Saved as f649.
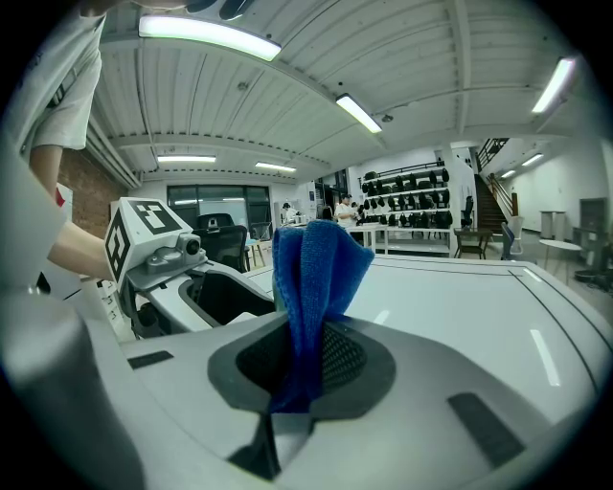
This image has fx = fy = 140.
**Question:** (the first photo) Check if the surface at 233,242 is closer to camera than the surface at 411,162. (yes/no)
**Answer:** yes

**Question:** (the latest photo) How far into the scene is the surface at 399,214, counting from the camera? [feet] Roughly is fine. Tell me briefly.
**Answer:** Roughly 10 feet.

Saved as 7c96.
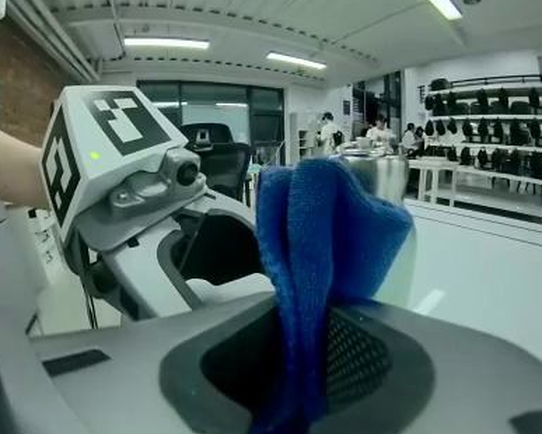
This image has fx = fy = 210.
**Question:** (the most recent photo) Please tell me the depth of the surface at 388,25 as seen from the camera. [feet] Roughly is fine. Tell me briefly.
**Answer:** Close to 7 feet.

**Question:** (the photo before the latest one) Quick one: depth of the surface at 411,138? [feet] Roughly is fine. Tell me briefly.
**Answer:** Depth: 9 feet.

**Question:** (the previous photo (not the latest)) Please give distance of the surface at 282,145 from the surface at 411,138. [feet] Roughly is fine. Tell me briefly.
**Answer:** roughly 11 feet

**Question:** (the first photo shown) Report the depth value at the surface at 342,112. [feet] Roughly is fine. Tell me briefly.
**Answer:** Roughly 6 feet from the viewpoint.

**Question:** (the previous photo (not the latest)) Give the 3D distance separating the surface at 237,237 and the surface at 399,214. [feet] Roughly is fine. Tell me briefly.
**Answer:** Estimated: 11 feet.

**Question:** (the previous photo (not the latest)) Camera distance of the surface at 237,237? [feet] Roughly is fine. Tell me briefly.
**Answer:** Depth: 4 feet.

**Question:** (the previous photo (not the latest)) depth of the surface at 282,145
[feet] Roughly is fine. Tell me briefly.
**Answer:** Depth: 10 feet.

